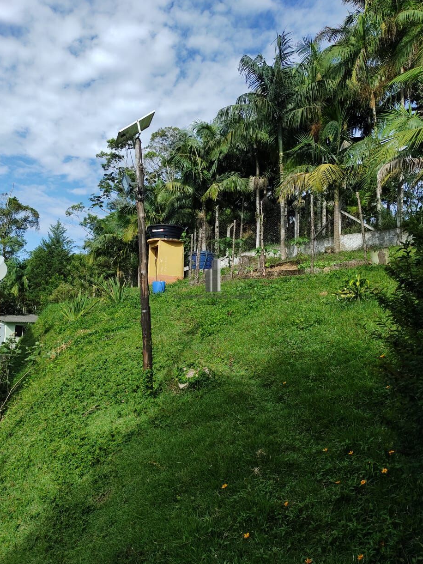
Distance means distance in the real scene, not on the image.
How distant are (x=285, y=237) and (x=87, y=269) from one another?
20056mm

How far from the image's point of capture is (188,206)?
25.8 meters

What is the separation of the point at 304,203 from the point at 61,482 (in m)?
20.9

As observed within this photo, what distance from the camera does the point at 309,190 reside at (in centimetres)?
1828

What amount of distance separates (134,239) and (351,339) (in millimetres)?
23095

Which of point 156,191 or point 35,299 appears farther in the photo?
point 35,299

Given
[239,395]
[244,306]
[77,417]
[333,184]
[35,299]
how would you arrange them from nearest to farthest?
[239,395]
[77,417]
[244,306]
[333,184]
[35,299]

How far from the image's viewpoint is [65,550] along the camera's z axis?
423cm

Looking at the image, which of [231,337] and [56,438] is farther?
[231,337]

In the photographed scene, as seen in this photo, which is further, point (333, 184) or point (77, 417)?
point (333, 184)

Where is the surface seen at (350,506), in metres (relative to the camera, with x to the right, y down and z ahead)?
(1.10, 1.78, 3.25)

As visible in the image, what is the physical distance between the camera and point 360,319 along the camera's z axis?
6.81 meters

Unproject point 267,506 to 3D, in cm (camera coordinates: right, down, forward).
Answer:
(47, 189, 346)

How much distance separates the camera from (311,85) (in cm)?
1934

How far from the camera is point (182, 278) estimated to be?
892 inches

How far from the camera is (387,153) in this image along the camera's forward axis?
10.1 metres

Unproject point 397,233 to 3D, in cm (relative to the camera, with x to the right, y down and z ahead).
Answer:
(688, -177, 1522)

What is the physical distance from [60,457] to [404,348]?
518 centimetres

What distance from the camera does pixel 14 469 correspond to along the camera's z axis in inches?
253

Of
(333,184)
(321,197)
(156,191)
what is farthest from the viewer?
(156,191)

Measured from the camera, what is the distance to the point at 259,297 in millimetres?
10766

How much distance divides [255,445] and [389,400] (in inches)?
56.8

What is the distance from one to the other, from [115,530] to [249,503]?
1.42 m
